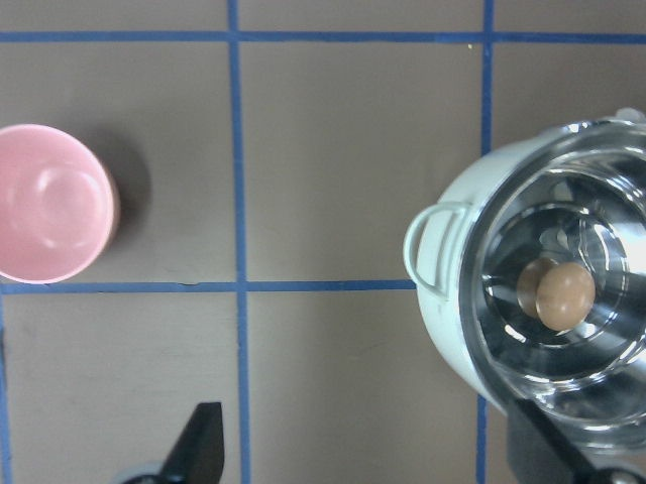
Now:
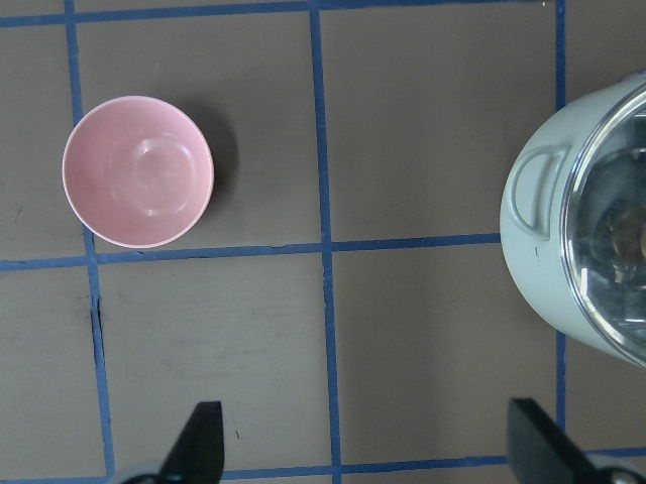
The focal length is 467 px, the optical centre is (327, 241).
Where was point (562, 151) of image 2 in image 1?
[464, 209]
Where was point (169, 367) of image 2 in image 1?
[73, 405]
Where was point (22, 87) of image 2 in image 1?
out of view
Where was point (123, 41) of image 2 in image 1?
[35, 65]
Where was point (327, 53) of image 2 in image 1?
[247, 87]
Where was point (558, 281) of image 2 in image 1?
[457, 341]
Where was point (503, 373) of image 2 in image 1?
[420, 422]
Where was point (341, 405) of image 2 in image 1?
[252, 450]
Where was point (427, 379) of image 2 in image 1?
[342, 426]
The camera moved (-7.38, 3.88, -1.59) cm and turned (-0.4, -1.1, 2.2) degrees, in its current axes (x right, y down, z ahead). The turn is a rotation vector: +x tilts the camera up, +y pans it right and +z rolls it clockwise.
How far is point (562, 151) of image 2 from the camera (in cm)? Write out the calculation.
Match in image 1: (464, 209)
Lens distortion: small
Without the rotation = (464, 209) rotated by (0.4, 1.1, -2.2) degrees = (472, 200)
Shift in x = 472 - 562 = -90 px
Pixels from centre = 472 - 327 = 145 px
Depth = (focal length * move right - pixels from centre * move ahead) / shift = (467 * (-7.38) - 145 * (-1.59)) / (-90) = (-3446.46 - (-230.55)) / (-90) = -3215.91 / (-90) = 35.7 cm
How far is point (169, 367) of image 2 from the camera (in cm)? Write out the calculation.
Match in image 1: (73, 405)
Lens distortion: small
Without the rotation = (73, 405) rotated by (0.4, 1.1, -2.2) degrees = (91, 409)
Shift in x = 91 - 169 = -78 px
Pixels from centre = 91 - 327 = -236 px
Depth = (focal length * move right - pixels from centre * move ahead) / shift = (467 * (-7.38) - (-236) * (-1.59)) / (-78) = (-3446.46 - 375.24) / (-78) = -3821.7 / (-78) = 49.0 cm
